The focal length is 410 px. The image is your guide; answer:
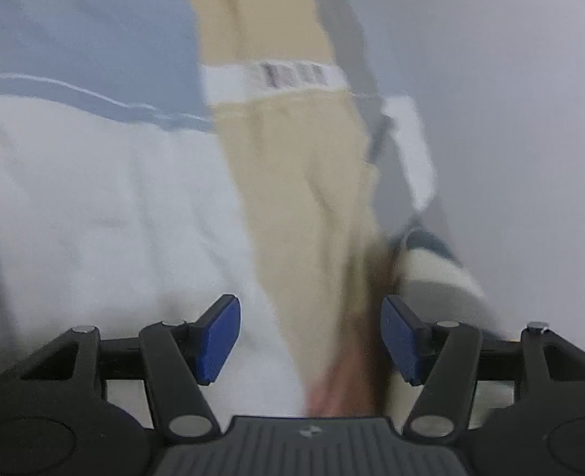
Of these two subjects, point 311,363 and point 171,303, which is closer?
point 171,303

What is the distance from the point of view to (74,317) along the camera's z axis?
15.1 centimetres

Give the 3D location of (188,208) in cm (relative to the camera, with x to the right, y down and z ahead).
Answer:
(-5.9, -1.6, 22.8)

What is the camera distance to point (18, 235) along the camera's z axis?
0.453ft

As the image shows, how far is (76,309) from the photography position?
0.153 m

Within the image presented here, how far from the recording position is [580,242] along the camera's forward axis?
1127 millimetres

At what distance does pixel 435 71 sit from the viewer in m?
1.210

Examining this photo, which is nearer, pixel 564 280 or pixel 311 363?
pixel 311 363

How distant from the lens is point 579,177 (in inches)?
42.51

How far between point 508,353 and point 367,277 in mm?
316

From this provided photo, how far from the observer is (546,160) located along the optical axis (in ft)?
3.674

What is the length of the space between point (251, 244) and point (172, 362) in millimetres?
185

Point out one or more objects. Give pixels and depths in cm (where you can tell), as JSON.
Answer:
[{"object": "bedspread", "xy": [56, 205], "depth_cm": 15.6}, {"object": "sweater", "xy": [433, 273]}]

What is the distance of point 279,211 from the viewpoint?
303 mm

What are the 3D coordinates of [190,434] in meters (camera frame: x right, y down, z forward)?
(-0.017, 0.033, 0.062)

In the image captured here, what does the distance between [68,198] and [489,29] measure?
4.414 feet

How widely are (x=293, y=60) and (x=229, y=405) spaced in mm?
314

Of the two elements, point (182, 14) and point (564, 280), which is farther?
point (564, 280)
